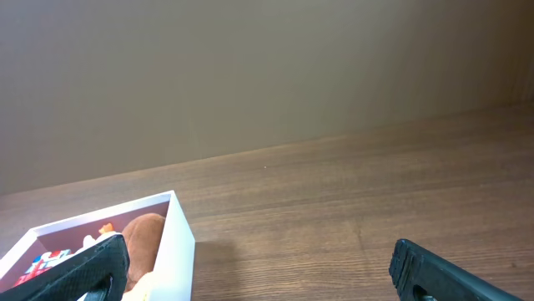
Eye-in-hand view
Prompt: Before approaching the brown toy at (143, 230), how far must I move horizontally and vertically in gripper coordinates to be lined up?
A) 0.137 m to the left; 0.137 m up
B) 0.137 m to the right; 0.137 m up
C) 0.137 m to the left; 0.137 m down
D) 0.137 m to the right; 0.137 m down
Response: C

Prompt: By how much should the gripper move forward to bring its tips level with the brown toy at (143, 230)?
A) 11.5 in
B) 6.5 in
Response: B

